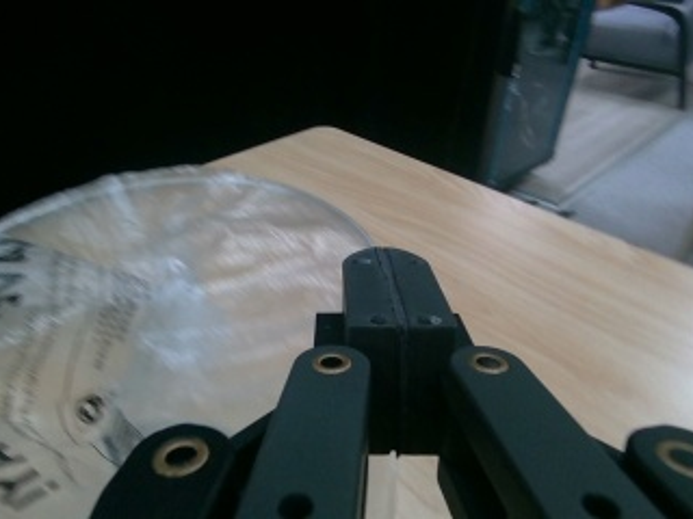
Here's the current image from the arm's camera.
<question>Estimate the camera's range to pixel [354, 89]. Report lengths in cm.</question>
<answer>About 150.7 centimeters.</answer>
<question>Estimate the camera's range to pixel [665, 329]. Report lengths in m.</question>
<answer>About 0.362 meters.</answer>
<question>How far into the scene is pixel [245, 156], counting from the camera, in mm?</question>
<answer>About 619 millimeters.</answer>
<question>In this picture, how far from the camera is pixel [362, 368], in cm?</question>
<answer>About 7.1 centimeters.</answer>
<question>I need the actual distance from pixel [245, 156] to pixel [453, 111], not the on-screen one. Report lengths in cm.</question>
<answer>About 93.5 centimeters.</answer>
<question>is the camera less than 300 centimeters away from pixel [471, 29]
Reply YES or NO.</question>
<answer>YES.</answer>
